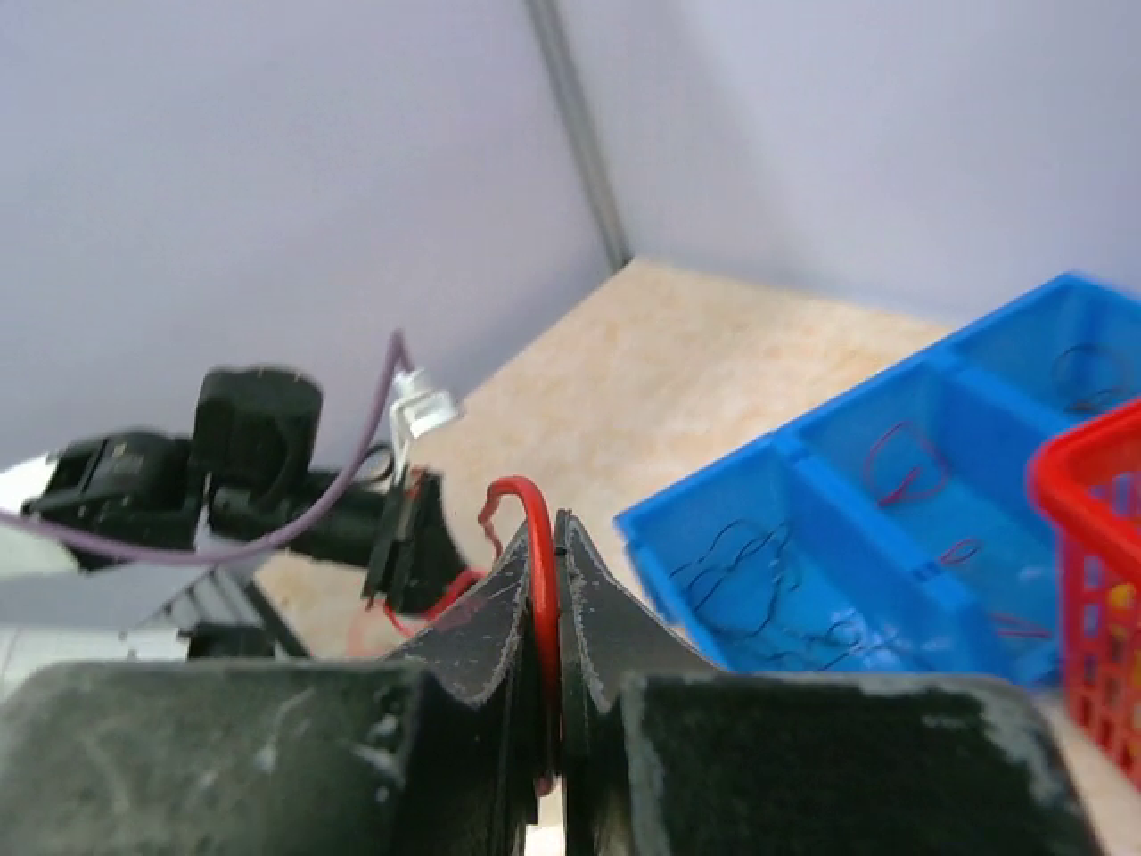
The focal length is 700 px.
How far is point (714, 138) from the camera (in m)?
0.85
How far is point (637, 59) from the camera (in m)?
0.85
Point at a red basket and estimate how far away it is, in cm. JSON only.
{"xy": [1088, 471], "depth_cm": 33.4}
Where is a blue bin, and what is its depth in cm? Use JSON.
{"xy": [869, 535], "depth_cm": 47.8}
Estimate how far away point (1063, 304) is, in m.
0.60
